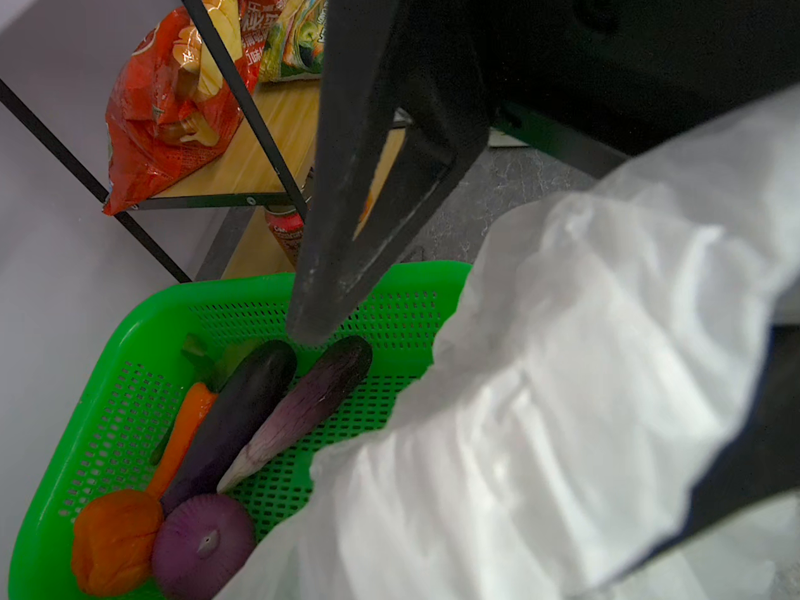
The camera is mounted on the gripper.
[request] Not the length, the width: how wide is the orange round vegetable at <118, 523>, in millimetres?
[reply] around 58 millimeters
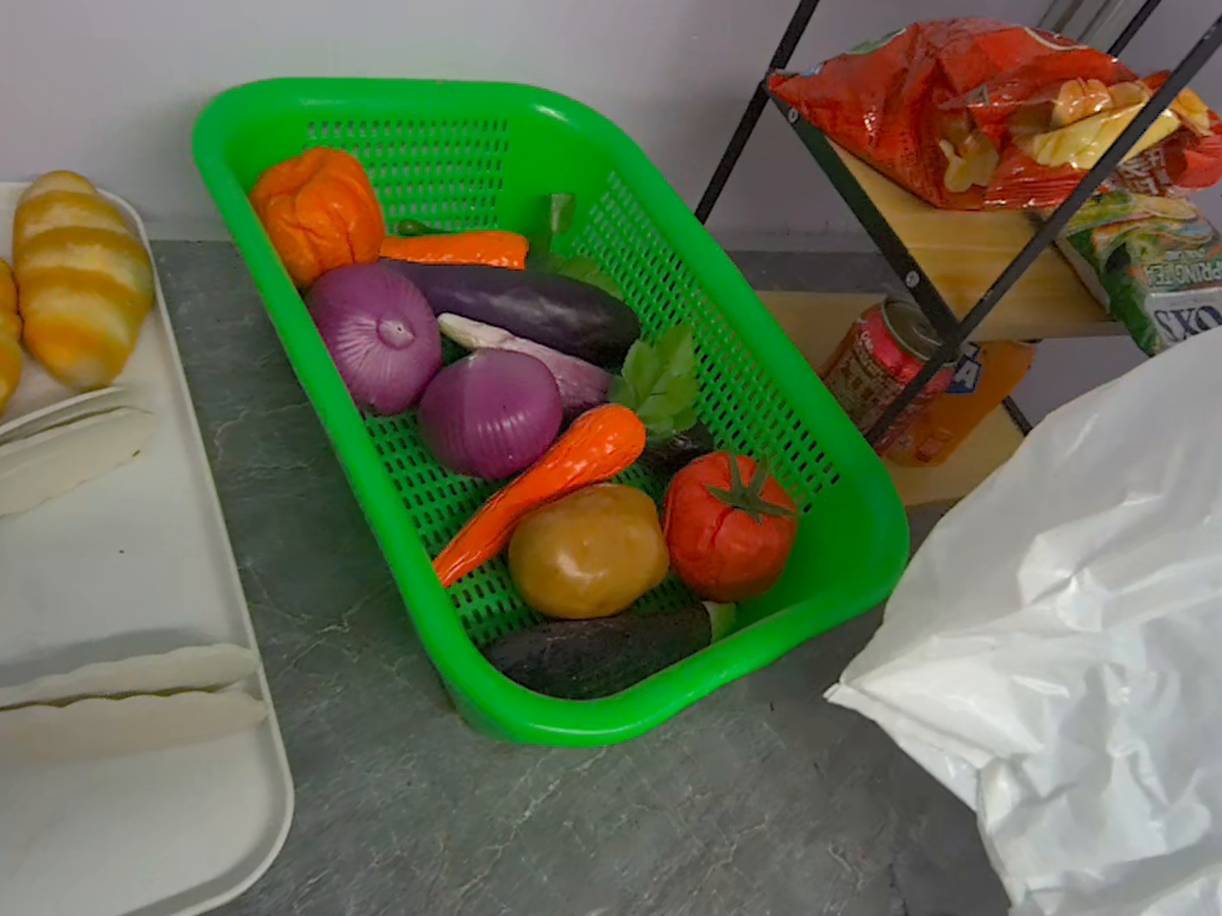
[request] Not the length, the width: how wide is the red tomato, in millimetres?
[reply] around 69 millimeters
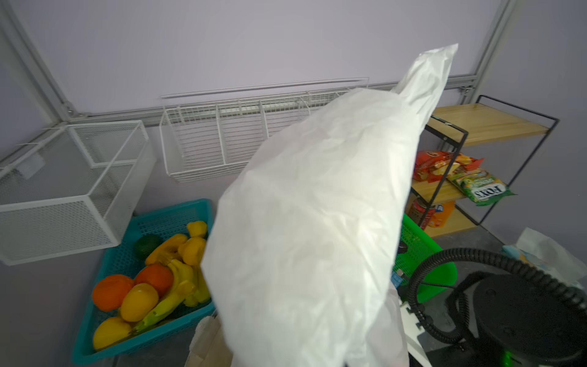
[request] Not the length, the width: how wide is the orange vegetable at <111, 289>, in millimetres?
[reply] around 63 millimeters
